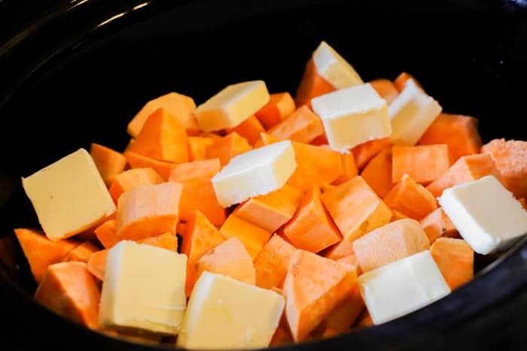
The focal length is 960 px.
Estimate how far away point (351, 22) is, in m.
0.47
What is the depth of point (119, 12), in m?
0.44
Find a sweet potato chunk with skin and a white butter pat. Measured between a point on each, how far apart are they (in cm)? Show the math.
Sweet potato chunk with skin: pixel (315, 291), depth ≈ 35.7 cm
White butter pat: pixel (68, 195), depth ≈ 40.3 cm
Difference in the image plane ≈ 10.6 cm
Depth difference = 40.3 - 35.7 = 4.6 cm
Straight-line distance = sqrt(difference in the image plane^2 + depth difference^2) = sqrt(10.6^2 + 4.6^2) = 11.6 cm
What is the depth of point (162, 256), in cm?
36.3
